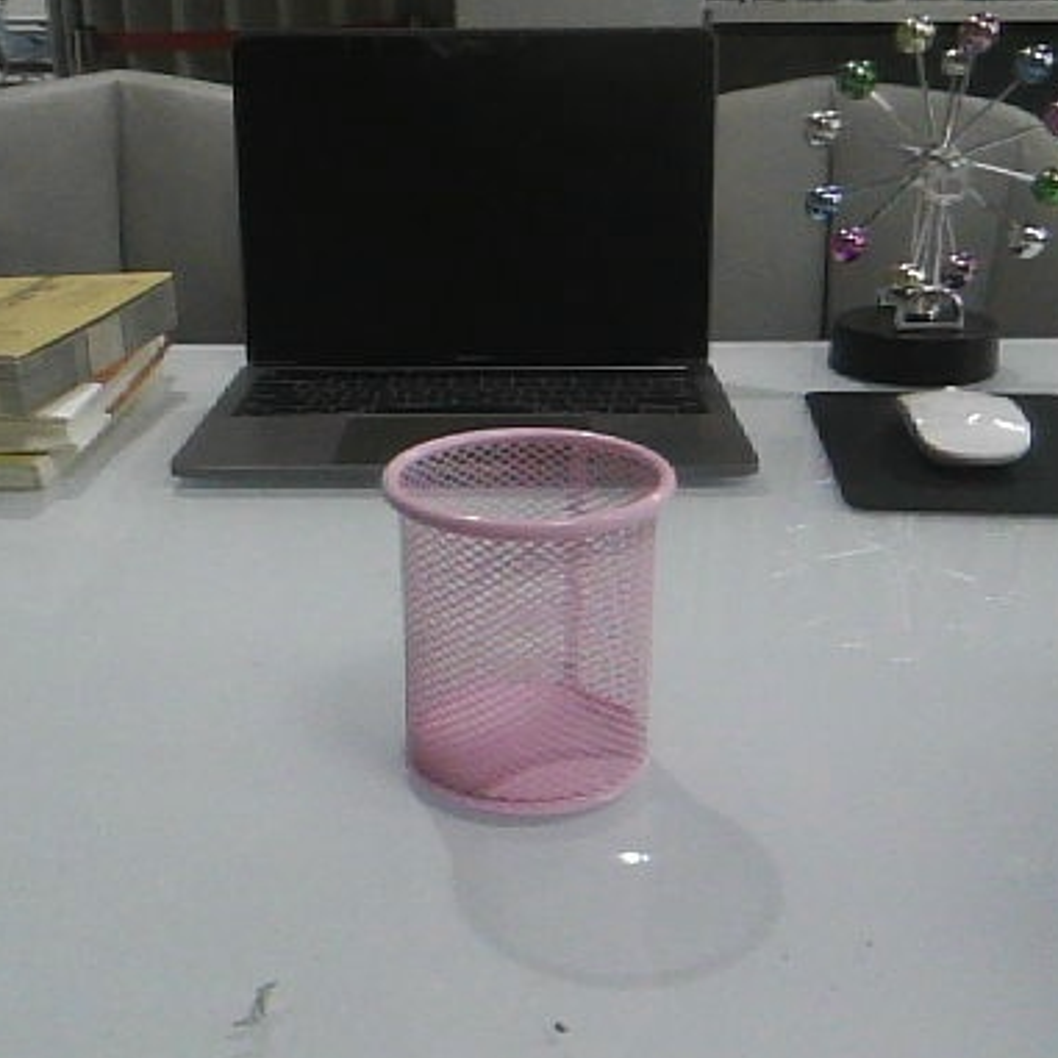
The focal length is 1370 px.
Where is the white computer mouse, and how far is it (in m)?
(964, 426), 0.707 m
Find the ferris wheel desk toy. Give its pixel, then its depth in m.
(964, 134), 1.131 m
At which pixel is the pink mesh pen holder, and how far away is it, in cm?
(531, 556), 38.5 cm
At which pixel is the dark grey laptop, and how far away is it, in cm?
(445, 231), 86.9 cm
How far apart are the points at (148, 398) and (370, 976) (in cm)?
56.8
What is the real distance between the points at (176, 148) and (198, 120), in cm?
3.3
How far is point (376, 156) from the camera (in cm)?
85.9
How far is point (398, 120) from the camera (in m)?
0.856
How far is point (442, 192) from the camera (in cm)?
86.1
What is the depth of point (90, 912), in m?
0.384
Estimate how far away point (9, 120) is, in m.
1.223
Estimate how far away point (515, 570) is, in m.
0.388
